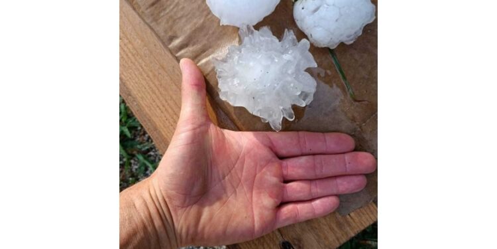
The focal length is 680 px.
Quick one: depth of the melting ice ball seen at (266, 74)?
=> About 57.1 cm.
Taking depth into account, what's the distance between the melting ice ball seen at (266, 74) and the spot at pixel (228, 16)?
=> It comes to 6.0 cm.
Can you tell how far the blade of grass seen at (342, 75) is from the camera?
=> Looks like 60.2 cm.
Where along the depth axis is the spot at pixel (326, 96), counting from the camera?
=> Its depth is about 60.4 cm.
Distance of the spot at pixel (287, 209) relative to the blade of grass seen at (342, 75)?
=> I get 12.9 cm.
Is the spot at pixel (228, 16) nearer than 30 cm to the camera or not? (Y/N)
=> N
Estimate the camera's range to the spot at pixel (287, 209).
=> Looks like 60.2 cm.
